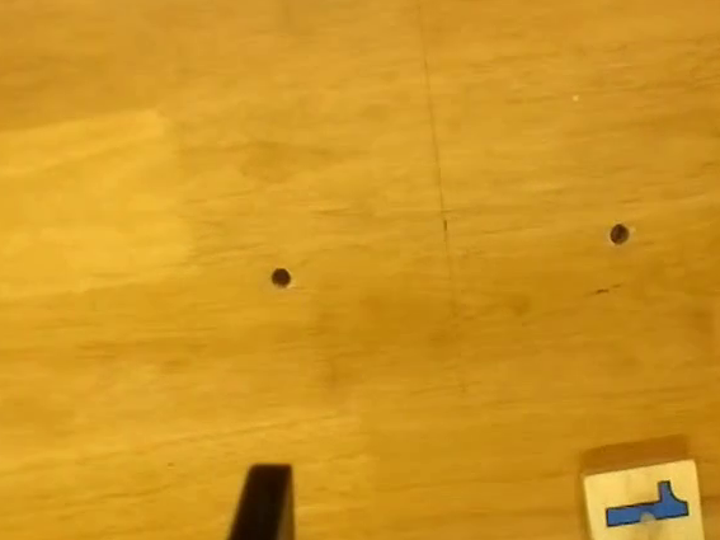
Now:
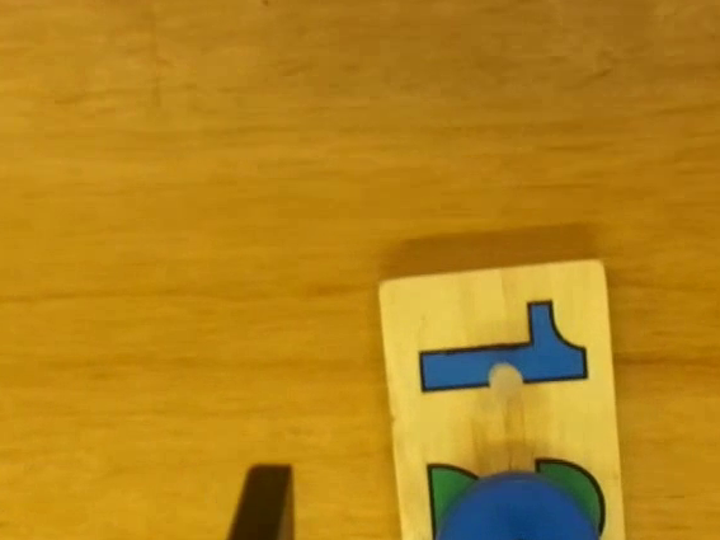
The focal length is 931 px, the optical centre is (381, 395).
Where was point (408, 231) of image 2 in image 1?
[593, 444]
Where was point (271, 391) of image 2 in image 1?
[527, 525]
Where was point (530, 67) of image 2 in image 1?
[652, 362]
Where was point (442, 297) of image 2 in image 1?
[616, 483]
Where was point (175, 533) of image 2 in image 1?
out of view
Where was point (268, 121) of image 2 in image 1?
[520, 396]
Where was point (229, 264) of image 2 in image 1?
[503, 466]
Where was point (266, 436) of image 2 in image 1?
out of view
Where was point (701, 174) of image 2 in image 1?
out of view
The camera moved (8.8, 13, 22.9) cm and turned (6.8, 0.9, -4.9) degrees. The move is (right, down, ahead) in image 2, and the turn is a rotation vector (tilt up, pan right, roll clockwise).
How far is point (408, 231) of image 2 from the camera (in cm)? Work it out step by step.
Same point in image 1: (593, 444)
Lens distortion: small
Corrected for the turn = (593, 444) rotated by (-6.8, -0.9, 4.9) degrees = (571, 573)
Parallax in y = 573 - 231 = 342 px
Pixels from centre = 573 - 395 = 178 px
Depth = (focal length · move down - pixels from centre · move ahead) / parallax = (931 · 13 - 178 · 22.9) / 342 = (12103 - 4076.2) / 342 = 8026.8 / 342 = 23.5 cm
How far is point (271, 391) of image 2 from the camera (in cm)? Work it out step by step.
Same point in image 1: (527, 525)
Lens distortion: small
Corrected for the turn = (527, 525) rotated by (-6.8, -0.9, 4.9) degrees = (499, 651)
Parallax in y = 651 - 391 = 260 px
Pixels from centre = 651 - 395 = 256 px
Depth = (focal length · move down - pixels from centre · move ahead) / parallax = (931 · 13 - 256 · 22.9) / 260 = (12103 - 5862.4) / 260 = 6240.6 / 260 = 24.0 cm
